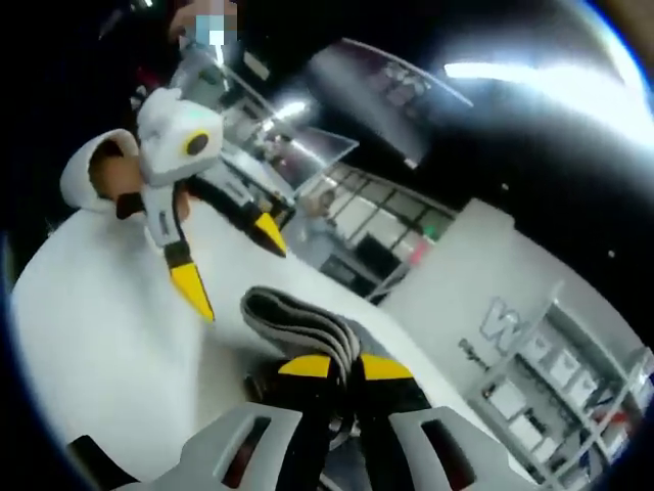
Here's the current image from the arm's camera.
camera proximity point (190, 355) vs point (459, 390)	Point (190, 355)
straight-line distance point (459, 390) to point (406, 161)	2.58 meters
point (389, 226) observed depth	4.49 meters
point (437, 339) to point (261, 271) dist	2.60 meters
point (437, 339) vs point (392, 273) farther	Point (392, 273)
